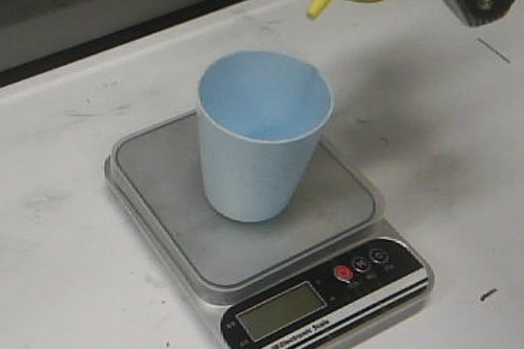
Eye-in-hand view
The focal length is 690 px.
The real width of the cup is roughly 6.5 cm.
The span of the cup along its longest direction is 9.9 cm.
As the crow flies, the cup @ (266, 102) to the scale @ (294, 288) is 11.5 cm.
